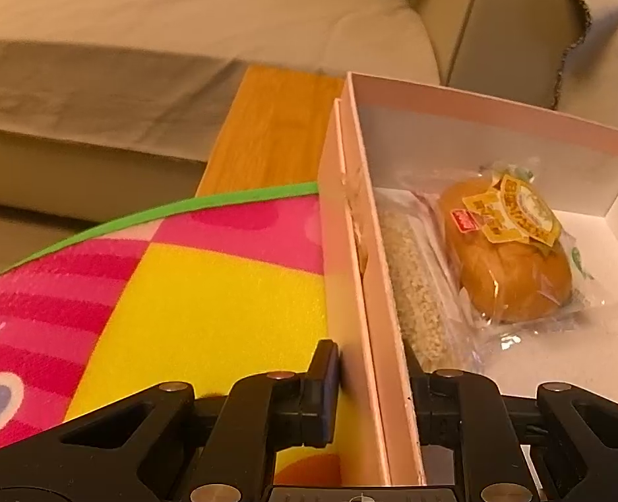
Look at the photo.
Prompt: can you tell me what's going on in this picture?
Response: a black gripper is reaching down over the side wall of an open pink box, with one jaw on each side of it. inside the box there's a bread bun in clear wrapping and another packet that looks pale and crumbly. a bright pink and yellow mat with a green edge lies next to the box, and there's a beige couch behind.

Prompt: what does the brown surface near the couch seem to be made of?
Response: wood, by the look of it

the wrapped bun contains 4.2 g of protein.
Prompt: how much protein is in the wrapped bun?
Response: 4.2 g

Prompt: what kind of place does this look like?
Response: it looks like a living room, with a beige couch in the background.

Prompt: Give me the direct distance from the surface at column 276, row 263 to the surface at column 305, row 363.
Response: ~53 millimetres

